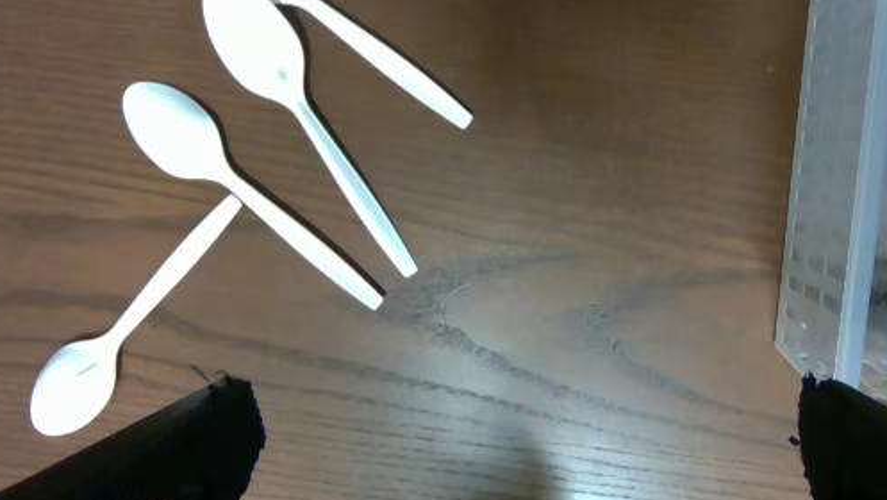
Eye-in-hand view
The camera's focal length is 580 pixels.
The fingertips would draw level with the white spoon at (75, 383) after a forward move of 6 inches.
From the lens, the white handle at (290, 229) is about 11 inches away.
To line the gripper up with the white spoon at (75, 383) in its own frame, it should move 9 inches left and 6 inches down.
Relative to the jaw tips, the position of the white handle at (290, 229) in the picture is higher.
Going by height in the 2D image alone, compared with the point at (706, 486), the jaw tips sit higher.
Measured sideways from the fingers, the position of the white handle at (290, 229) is 5 inches left.
